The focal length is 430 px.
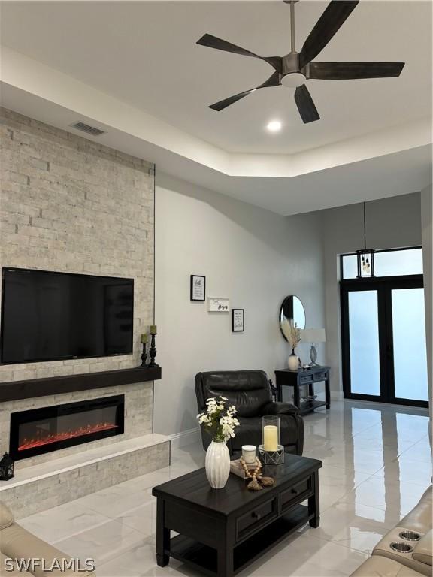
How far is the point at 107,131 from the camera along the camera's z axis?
403 centimetres

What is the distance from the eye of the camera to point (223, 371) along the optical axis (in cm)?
502

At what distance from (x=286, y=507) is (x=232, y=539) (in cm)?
59

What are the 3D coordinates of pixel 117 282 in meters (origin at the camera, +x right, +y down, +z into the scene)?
(-1.02, -0.07, 4.41)

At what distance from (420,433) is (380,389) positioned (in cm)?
199

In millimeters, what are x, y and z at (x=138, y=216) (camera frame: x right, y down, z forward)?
(-858, -792, 4703)

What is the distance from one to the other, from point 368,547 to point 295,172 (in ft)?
13.1

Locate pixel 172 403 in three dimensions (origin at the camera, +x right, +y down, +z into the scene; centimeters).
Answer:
(-52, 136, 505)

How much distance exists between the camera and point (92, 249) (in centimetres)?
421

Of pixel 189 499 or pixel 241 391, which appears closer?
pixel 189 499

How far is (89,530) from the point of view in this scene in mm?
3023

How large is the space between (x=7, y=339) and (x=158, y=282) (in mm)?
1881

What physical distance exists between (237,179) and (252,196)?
2.70 feet

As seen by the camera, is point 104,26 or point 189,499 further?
point 104,26

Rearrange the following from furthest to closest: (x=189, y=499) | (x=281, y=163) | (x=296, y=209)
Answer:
(x=296, y=209) → (x=281, y=163) → (x=189, y=499)

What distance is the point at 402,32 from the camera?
3027 mm

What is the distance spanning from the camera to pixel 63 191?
3.99 meters

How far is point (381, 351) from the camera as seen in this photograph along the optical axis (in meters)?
7.67

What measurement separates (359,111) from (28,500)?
450 centimetres

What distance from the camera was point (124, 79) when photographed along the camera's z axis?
3.62 meters

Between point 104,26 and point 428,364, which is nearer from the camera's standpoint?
point 104,26

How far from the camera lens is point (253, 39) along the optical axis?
3131 mm

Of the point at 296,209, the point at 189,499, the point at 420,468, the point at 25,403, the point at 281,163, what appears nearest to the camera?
the point at 189,499
